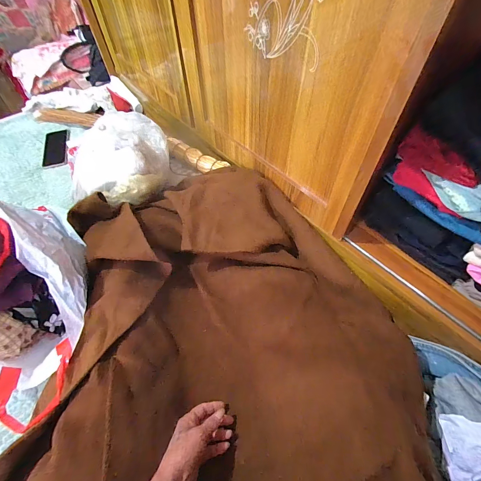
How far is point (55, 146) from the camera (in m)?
0.929
